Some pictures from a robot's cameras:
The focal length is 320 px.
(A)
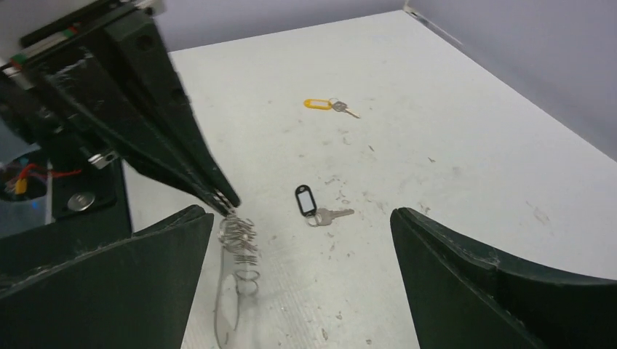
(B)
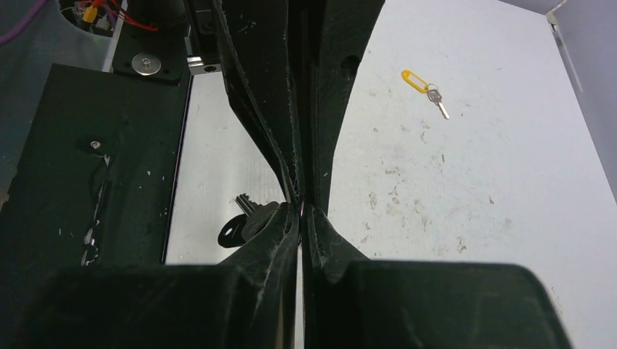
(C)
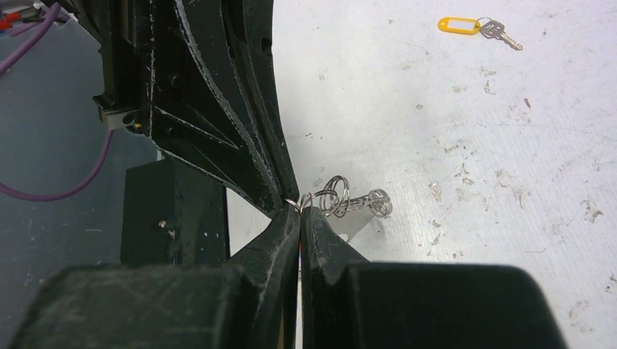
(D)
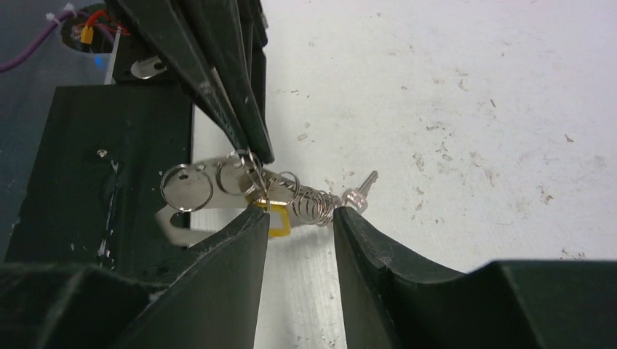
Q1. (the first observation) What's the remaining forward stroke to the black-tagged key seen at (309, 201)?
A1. 0.158 meters.

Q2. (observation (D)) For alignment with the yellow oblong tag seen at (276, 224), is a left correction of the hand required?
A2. Yes.

